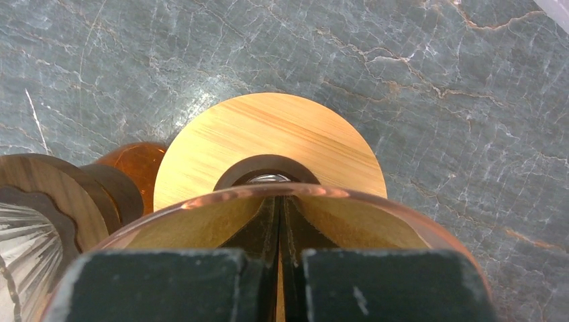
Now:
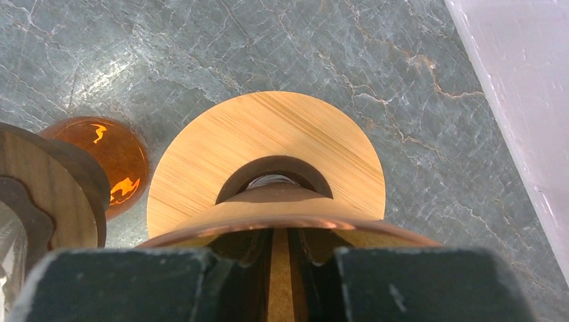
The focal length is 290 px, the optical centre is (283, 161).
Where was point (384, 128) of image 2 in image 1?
[413, 87]
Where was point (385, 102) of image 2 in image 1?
[406, 59]
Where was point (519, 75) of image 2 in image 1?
out of view
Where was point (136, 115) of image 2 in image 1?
[168, 134]
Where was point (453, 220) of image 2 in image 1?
[540, 176]
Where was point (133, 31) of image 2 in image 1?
[150, 64]
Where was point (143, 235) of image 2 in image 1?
hidden
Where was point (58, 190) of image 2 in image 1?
[71, 196]
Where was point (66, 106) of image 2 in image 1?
[116, 139]
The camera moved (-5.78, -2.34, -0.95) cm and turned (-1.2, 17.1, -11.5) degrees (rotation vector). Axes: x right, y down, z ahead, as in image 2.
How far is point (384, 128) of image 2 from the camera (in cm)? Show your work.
Same point in image 1: (413, 87)
Lens distortion: small
Without the rotation = (413, 87) rotated by (1.2, -17.1, 11.5) degrees = (331, 104)
Disparity in x = 331 - 384 = -53 px
Pixels from centre = 331 - 283 = 48 px
Depth = (focal length × move right - pixels from centre × move ahead) / disparity = (290 × (-5.78) - 48 × (-0.95)) / (-53) = (-1676.2 - (-45.6)) / (-53) = -1630.6 / (-53) = 30.8 cm
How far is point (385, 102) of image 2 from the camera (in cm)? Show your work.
Same point in image 1: (406, 59)
Lens distortion: small
Without the rotation = (406, 59) rotated by (1.2, -17.1, 11.5) degrees = (330, 77)
Disparity in x = 330 - 385 = -55 px
Pixels from centre = 330 - 283 = 47 px
Depth = (focal length × move right - pixels from centre × move ahead) / disparity = (290 × (-5.78) - 47 × (-0.95)) / (-55) = (-1676.2 - (-44.65)) / (-55) = -1631.55 / (-55) = 29.7 cm
